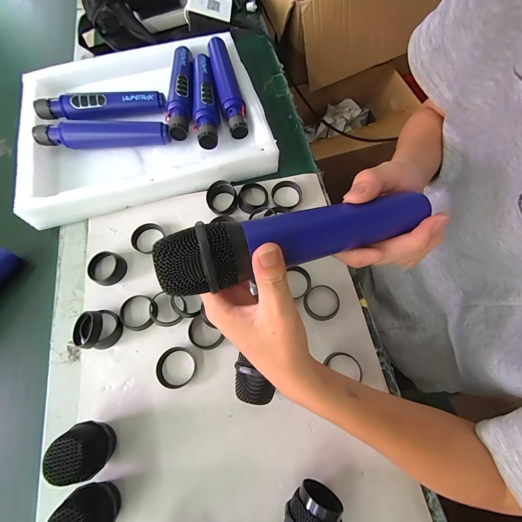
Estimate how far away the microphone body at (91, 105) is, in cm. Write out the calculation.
Endpoints: (34, 108), (165, 104)
Actual size ≈ 20.1 cm
Apparent size = √((165 - 34)² + (108 - 104)²) = 131 px
Focal length ≈ 270 px
Depth = focal length · actual size / apparent size = 270 · 20.1 / 131 = 41.4 cm
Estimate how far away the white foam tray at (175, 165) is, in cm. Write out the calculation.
Endpoints: (13, 205), (275, 140)
Actual size ≈ 42.8 cm
Apparent size = √((275 - 13)² + (205 - 140)²) = 270 px
Depth = focal length · actual size / apparent size = 270 · 42.8 / 270 = 42.8 cm
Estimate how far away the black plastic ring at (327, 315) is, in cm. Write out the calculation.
Endpoints: (302, 303), (339, 303)
Actual size ≈ 4.6 cm
Apparent size = 339 - 302 = 37 px
Depth = focal length · actual size / apparent size = 270 · 4.6 / 37 = 33.6 cm
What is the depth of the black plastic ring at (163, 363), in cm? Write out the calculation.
Endpoints: (175, 346), (175, 389)
Actual size ≈ 4.9 cm
Apparent size = 389 - 346 = 43 px
Depth = focal length · actual size / apparent size = 270 · 4.9 / 43 = 30.8 cm
